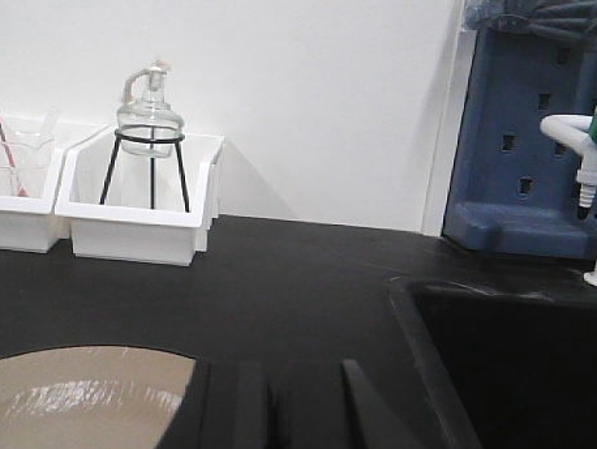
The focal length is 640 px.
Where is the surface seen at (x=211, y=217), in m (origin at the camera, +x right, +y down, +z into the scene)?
(-0.112, -0.009, 0.828)

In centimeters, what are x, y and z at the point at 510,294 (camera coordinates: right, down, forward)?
(23.7, 7.8, 73.3)

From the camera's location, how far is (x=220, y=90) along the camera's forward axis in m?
0.87

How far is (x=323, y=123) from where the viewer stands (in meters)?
0.89

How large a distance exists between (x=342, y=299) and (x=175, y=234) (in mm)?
192

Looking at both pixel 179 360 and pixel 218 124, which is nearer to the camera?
pixel 179 360

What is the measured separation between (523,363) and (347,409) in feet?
2.30

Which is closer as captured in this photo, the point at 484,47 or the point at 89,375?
the point at 89,375

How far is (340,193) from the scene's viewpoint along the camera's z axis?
0.92 m

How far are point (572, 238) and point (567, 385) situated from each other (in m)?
0.18

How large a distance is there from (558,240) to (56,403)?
64.7 centimetres

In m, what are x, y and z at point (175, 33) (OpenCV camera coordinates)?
(-0.161, -0.250, 0.849)

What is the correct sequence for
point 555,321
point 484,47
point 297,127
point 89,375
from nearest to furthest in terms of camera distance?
point 89,375 → point 555,321 → point 484,47 → point 297,127

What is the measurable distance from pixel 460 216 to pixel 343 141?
18.7 cm

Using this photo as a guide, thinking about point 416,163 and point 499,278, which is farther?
point 416,163

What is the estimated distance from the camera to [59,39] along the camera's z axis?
0.85 m

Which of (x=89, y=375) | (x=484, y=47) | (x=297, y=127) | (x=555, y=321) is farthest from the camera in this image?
(x=297, y=127)

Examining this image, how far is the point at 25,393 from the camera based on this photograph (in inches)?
15.22

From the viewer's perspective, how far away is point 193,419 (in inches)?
3.75

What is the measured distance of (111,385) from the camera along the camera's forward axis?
1.321ft

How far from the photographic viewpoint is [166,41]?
2.792 ft

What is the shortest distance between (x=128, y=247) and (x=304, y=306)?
0.21 m

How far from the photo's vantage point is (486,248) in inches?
32.12
